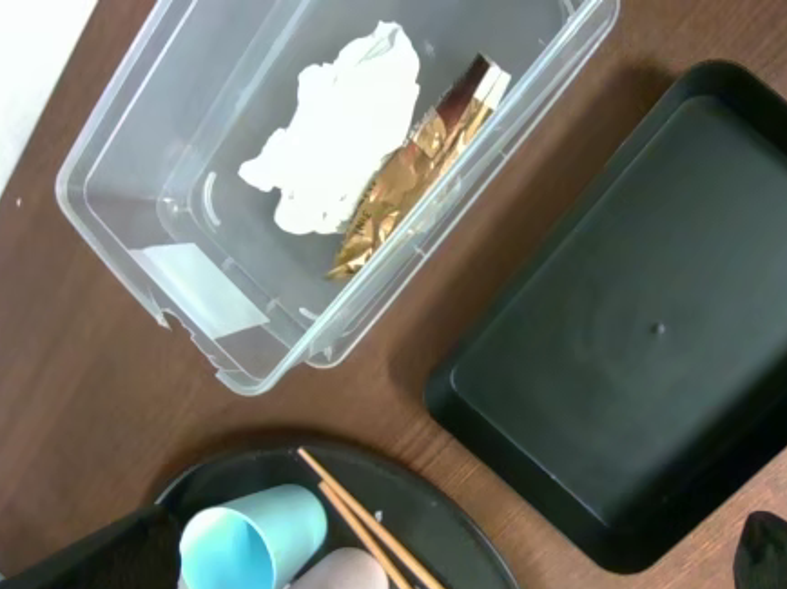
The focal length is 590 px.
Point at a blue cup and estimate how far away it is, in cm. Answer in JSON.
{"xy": [238, 562], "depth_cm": 41.8}
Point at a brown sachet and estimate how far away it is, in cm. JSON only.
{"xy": [445, 133], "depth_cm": 36.4}
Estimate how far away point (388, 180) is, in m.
0.38
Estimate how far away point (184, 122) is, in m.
0.40
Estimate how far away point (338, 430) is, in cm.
45.4
